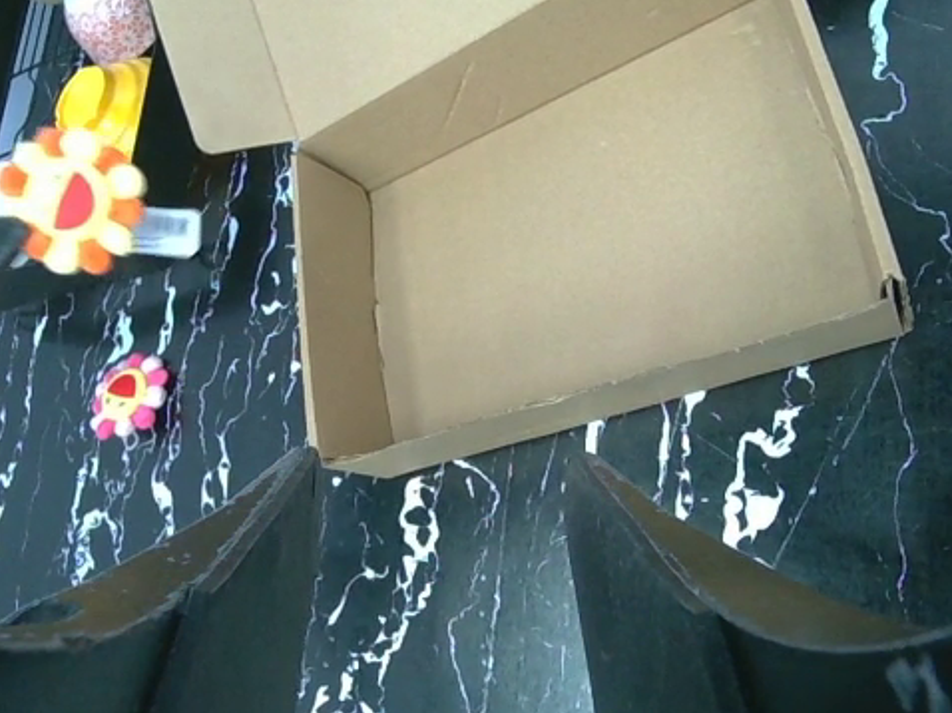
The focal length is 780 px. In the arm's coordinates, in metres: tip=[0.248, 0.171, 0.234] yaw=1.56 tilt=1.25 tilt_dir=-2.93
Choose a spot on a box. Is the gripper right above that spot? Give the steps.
Box: pixel (586, 198)
Going straight down, the gripper lands at: (749, 543)
Gap right in the image: about -0.058 m
Gap up in the image: about 0.175 m
Image right, in the arm's axes = (cos(yaw), sin(yaw)) = (cos(1.56), sin(1.56)) = (0.011, 1.000)
Image up, in the arm's axes = (-sin(yaw), cos(yaw)) = (-1.000, 0.011)
Move = gap right * image right + gap up * image up = -0.058 * (0.011, 1.000) + 0.175 * (-1.000, 0.011) = (-0.176, -0.056) m
Target = tip + move = (0.248, 0.171) + (-0.176, -0.056) = (0.072, 0.115) m
Distance to move = sqrt((-0.176)^2 + (-0.056)^2) = 0.185 m
Lined up (within 0.02 m)? 0.185 >= 0.02, so no
